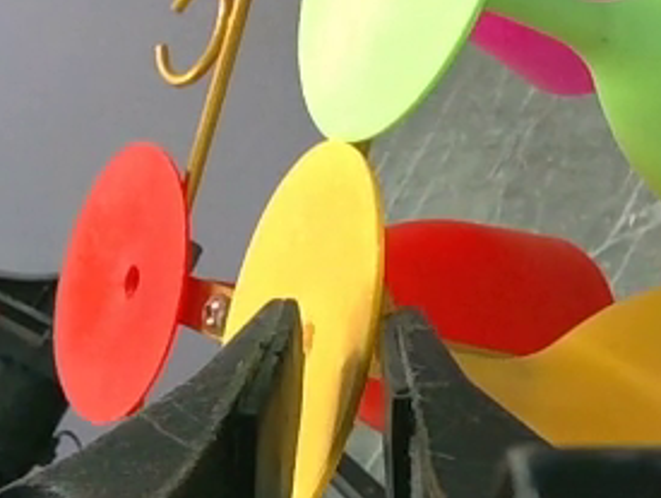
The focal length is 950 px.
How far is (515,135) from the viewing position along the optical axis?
681 mm

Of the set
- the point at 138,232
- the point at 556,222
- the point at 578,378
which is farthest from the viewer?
the point at 556,222

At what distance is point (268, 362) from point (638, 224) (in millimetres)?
483

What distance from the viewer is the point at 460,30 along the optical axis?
149 mm

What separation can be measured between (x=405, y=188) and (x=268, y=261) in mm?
609

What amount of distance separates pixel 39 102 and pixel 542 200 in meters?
0.425

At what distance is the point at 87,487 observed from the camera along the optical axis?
78 millimetres

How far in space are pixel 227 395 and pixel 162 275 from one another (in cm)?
14.0

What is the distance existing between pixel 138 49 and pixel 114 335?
0.606 meters

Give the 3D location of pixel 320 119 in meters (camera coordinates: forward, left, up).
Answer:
(0.185, 0.002, 0.026)

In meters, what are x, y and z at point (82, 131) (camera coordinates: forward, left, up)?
(0.813, 0.210, 0.101)

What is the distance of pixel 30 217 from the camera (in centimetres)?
81.2

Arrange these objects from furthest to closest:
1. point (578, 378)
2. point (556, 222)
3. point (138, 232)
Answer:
point (556, 222)
point (138, 232)
point (578, 378)

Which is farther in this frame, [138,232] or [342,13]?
[138,232]

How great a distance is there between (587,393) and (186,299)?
3.82 inches

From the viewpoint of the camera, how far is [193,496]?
75mm

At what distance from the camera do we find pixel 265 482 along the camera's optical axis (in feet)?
0.354

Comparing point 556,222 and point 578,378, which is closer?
point 578,378

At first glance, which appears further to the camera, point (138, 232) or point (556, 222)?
point (556, 222)

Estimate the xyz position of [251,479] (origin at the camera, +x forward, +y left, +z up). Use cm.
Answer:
(9.6, 0.8, -2.3)

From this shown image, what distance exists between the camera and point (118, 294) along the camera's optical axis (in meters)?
0.259

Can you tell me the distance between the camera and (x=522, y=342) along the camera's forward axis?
289 mm

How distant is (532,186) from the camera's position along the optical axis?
0.654 m
